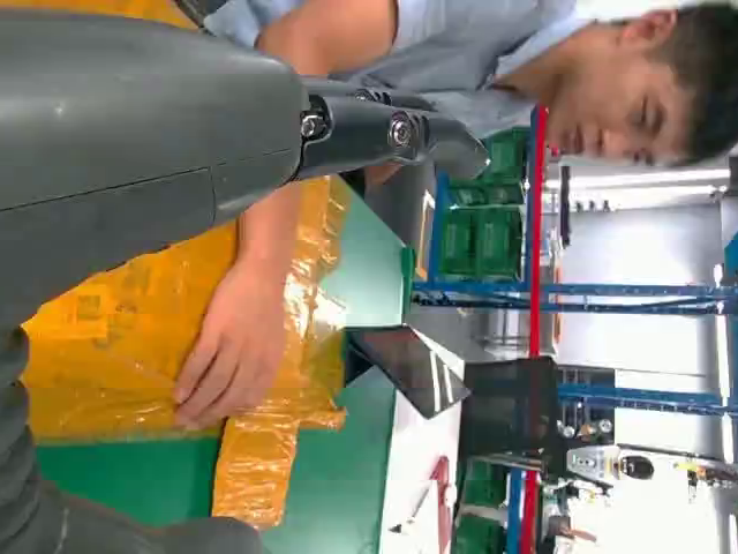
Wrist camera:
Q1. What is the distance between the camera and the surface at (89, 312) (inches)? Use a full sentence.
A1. The surface at (89, 312) has a depth from the camera of 12.4 in.

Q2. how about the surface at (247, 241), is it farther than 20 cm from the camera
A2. Yes

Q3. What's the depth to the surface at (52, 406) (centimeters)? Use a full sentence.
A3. From the viewpoint of this photo, the surface at (52, 406) is 29.9 cm away.

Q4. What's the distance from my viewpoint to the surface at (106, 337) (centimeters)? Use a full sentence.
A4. From the viewpoint of this photo, the surface at (106, 337) is 32.8 cm away.

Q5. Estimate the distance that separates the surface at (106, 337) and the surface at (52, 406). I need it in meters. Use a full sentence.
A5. distance from the surface at (106, 337) to the surface at (52, 406) is roughly 0.052 m

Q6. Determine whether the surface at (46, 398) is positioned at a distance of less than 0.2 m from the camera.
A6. No

